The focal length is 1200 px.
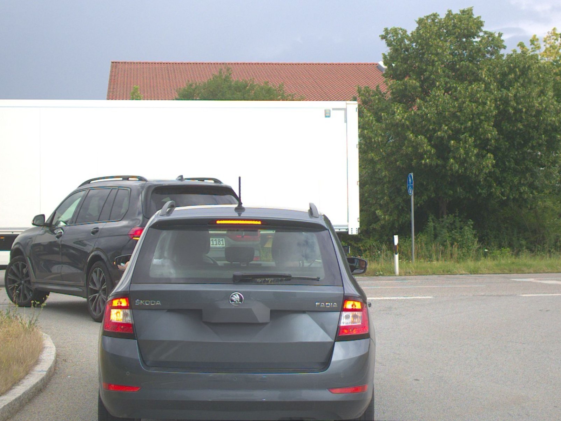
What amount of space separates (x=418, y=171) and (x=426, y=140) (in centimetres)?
143

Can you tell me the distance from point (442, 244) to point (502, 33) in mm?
7534

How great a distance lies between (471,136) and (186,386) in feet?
104

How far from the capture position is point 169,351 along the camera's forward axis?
648 centimetres

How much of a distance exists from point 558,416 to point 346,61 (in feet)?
199

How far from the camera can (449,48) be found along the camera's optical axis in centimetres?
3854

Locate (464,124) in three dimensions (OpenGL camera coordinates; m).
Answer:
(5.74, 2.65, -37.35)

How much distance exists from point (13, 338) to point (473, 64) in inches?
1168

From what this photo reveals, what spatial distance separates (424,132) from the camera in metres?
37.9

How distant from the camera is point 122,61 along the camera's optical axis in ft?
219

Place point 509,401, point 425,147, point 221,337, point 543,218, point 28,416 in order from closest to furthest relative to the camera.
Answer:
point 221,337 → point 28,416 → point 509,401 → point 425,147 → point 543,218

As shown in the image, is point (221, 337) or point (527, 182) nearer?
point (221, 337)

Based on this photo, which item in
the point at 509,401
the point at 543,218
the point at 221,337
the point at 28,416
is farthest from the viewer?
the point at 543,218

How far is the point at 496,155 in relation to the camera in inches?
1555

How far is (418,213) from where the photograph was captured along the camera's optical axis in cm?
3919

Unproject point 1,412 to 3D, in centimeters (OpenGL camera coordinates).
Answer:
(-181, -131, -785)

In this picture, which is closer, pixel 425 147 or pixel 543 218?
pixel 425 147

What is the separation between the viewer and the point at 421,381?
10199mm

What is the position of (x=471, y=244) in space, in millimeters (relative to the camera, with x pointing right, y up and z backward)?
(6157, -1073, -38616)

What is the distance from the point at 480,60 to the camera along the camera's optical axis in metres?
40.2

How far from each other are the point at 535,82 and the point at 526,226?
702 cm

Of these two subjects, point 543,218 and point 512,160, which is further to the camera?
point 543,218

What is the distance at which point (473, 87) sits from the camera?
38777 mm
